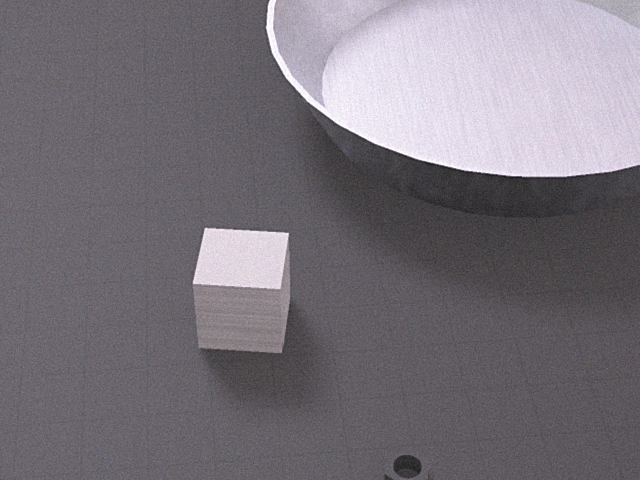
From the camera, how far is the nut at (407, 462)?
Answer: 49.7 cm.
What's the camera's distance to the block at (242, 290)?
Answer: 51.9 cm.
Guess how far the surface at (410, 24) is from the lens.
Answer: 71.2 cm.
how much further back is the surface at (578, 86) compared to the surface at (242, 306)
Answer: 14.5 cm.
